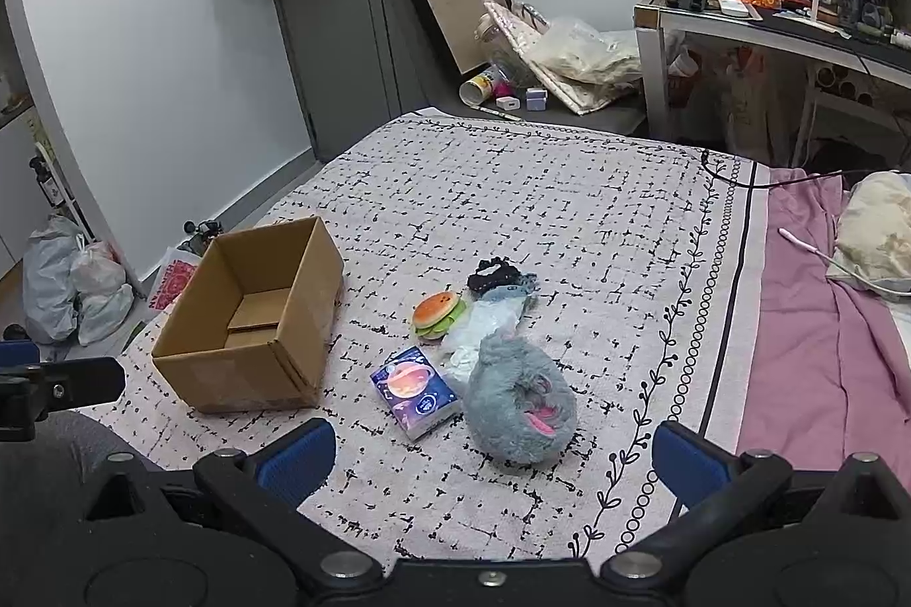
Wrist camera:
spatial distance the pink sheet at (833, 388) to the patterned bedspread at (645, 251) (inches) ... 10.5
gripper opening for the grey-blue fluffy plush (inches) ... 3.4
